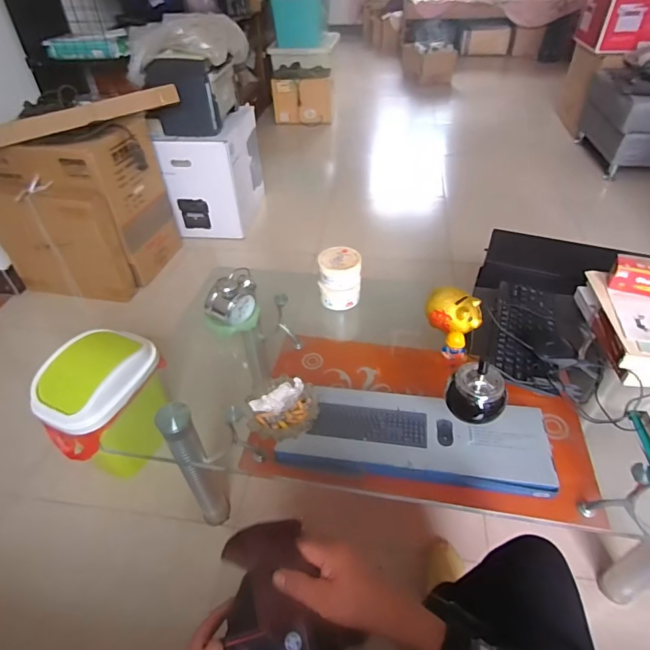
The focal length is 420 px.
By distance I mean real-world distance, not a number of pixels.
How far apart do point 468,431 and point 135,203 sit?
1.616 metres

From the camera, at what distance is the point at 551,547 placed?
60.4cm

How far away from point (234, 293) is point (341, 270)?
0.789 ft

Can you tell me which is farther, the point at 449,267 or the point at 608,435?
the point at 449,267

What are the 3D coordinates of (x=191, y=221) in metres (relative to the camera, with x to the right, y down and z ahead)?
(-0.690, -0.534, 2.170)

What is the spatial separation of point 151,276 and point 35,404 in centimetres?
106.0

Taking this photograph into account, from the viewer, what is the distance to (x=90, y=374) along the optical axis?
107.2 cm

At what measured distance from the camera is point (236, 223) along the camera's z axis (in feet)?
6.941

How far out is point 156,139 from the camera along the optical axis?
1.919 m

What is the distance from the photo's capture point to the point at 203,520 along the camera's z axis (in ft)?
3.876

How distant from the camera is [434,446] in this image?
86.6 cm

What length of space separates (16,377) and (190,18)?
66.23 inches

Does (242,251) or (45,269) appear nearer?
(45,269)

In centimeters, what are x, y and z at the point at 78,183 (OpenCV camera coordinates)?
(-93.4, -53.4, 159.0)

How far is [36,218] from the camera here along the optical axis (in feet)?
5.539

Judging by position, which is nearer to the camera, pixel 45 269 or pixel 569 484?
pixel 569 484

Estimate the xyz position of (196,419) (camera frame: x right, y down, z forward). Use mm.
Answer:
(-468, 343, 1532)

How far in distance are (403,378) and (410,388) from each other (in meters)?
0.031

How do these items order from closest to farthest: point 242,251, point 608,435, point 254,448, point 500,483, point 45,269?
point 500,483 → point 254,448 → point 608,435 → point 45,269 → point 242,251

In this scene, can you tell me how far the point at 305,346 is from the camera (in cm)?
117.7

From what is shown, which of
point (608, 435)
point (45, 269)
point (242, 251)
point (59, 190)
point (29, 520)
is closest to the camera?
point (608, 435)

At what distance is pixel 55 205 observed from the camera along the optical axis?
160.8 cm

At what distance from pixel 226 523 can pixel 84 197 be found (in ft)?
4.264
